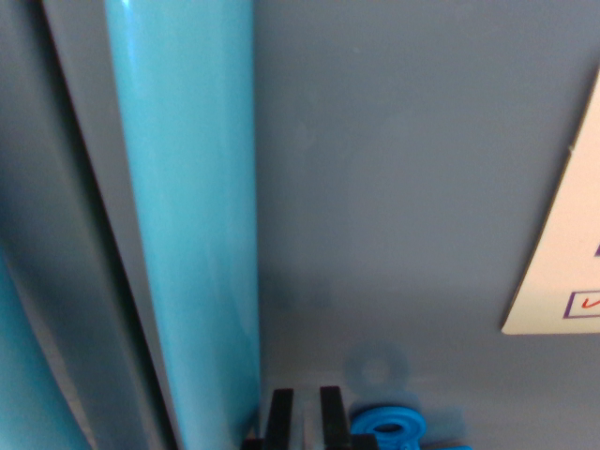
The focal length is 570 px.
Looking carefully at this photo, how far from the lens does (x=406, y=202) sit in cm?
14.5

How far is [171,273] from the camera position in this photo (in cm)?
10.8

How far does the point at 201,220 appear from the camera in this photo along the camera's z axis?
104 mm

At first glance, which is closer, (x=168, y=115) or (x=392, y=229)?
(x=168, y=115)

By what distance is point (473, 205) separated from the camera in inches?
5.81

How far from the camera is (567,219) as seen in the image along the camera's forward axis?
0.15 metres

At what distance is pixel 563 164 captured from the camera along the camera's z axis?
5.57 inches

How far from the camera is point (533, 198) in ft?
0.48

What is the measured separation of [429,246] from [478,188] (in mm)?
21

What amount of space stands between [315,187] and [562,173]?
61mm

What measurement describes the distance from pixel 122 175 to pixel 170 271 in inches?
1.03

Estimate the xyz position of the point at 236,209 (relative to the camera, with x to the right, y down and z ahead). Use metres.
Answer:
(-0.013, -0.004, 0.108)

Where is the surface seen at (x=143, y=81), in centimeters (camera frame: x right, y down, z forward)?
(-2.6, -2.4, 9.2)

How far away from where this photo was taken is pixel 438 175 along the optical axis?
0.14 m

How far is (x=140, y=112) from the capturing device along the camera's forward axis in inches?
3.77

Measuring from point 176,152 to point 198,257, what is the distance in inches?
0.81

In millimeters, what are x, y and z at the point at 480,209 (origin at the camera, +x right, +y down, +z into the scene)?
(46, -6, 148)

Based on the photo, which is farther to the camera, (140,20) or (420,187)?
(420,187)

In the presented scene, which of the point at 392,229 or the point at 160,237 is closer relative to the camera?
the point at 160,237

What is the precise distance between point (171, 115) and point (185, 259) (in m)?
0.03
